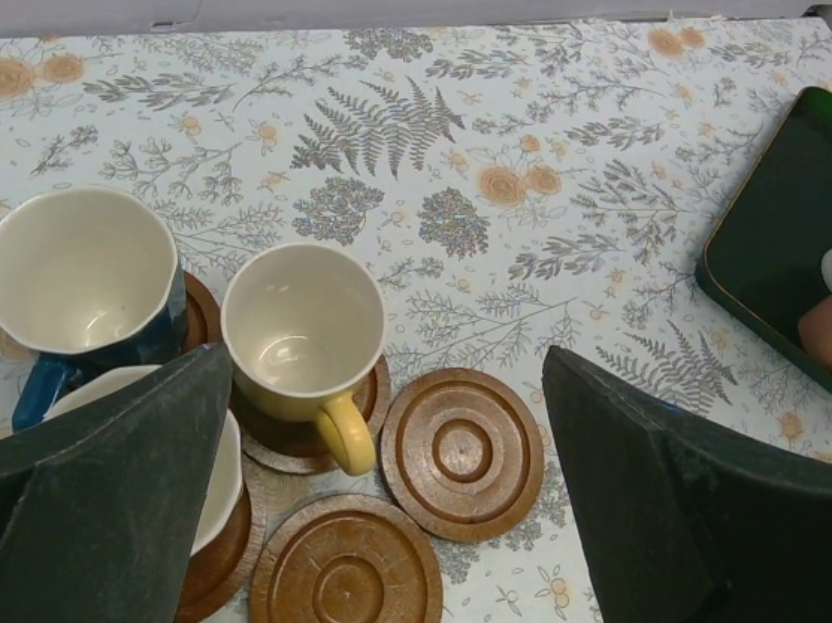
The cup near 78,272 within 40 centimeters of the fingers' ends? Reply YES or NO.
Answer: YES
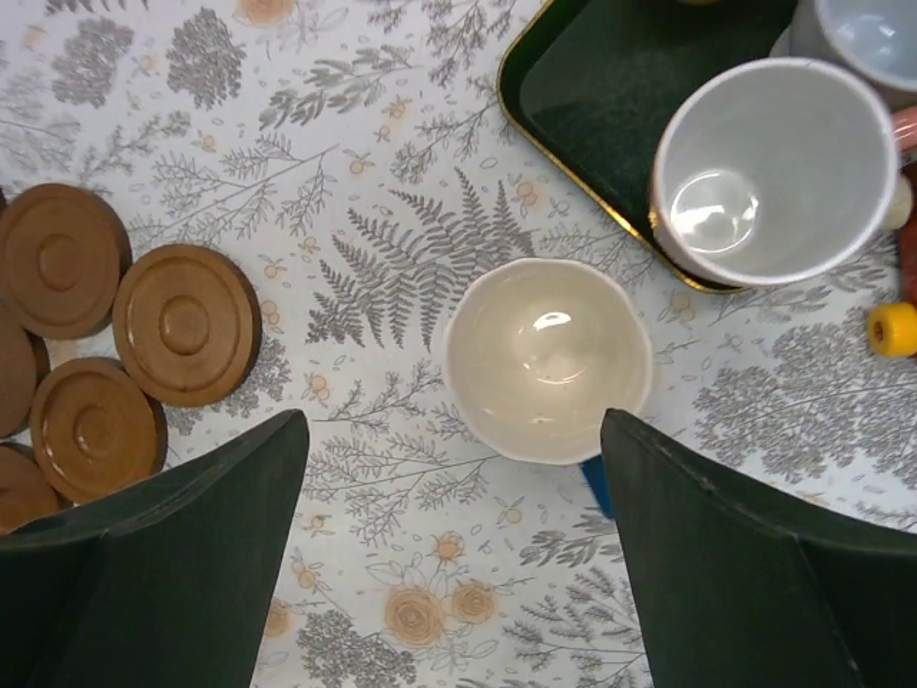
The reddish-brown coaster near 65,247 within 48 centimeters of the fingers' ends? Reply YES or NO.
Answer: YES
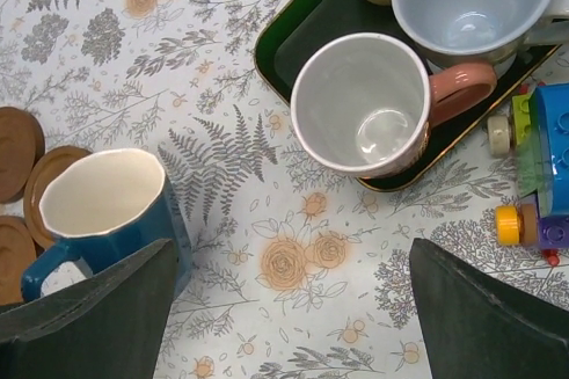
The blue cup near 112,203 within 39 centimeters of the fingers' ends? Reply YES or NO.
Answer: YES
